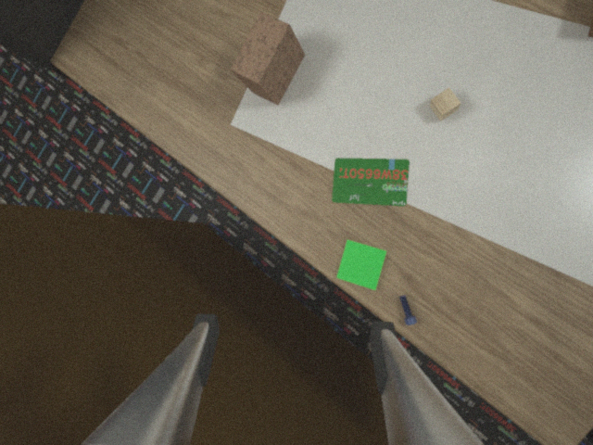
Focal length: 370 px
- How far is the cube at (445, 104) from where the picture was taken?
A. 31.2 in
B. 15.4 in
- B
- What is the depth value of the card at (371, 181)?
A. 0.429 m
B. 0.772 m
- A
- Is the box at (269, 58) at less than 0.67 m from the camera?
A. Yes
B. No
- A
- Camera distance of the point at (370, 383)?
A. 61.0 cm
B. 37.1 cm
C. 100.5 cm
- C
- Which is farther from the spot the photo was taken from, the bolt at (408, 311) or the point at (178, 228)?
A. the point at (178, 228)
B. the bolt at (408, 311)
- A
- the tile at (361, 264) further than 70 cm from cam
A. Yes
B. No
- B
